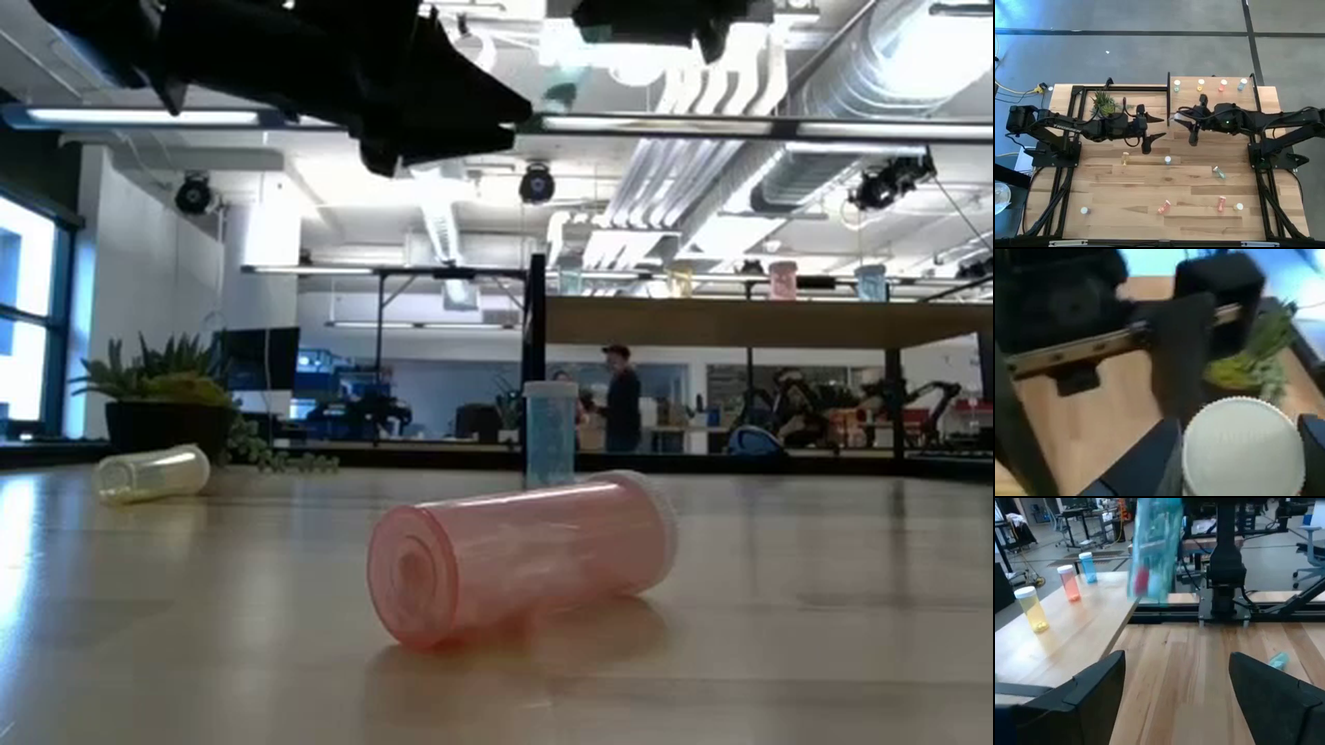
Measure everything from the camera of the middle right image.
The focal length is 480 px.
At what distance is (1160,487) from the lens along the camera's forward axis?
74mm

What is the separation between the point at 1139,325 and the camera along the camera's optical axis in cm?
23.4

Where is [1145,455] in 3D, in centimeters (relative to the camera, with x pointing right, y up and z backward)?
(-0.2, -1.5, -8.6)

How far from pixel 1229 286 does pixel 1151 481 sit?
0.582 ft

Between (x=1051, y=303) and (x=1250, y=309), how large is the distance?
0.335ft

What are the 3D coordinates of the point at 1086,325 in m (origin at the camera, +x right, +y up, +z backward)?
(-0.033, 0.022, -0.219)

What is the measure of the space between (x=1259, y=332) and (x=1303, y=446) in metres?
0.451

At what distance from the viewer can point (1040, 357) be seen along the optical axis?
0.681 feet

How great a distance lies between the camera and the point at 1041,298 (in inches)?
8.44

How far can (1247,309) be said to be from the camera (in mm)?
250

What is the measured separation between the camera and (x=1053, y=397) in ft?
1.833

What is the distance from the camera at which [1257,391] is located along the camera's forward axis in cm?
53.0

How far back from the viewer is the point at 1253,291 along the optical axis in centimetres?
24.5

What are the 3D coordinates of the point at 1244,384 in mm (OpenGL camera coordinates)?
(92, -12, -516)

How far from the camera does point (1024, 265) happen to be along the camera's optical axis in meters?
0.210
